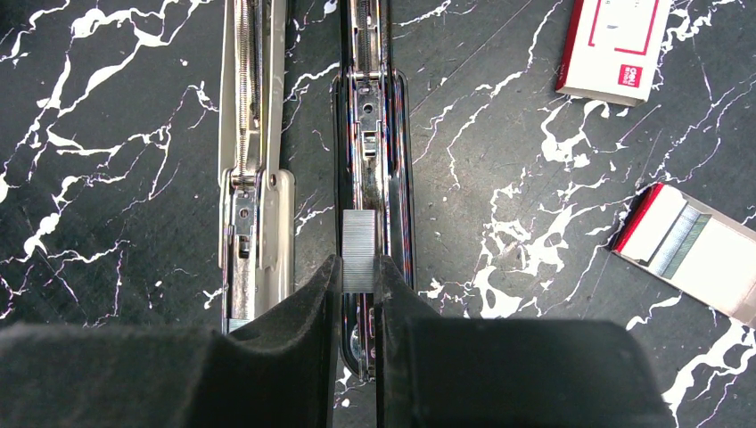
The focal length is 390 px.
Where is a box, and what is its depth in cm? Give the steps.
Location: (615, 33)
Endpoints: (567, 36), (658, 55)
Size in the image = √((658 - 567)² + (55 - 36)²) = 93 px
Physical size ≈ 4.1 cm
Depth = focal length × physical size / size in the image = 390 × 4.1 / 93 = 17.2 cm
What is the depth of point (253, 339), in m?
0.040
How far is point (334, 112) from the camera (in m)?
0.194
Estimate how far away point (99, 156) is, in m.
0.208
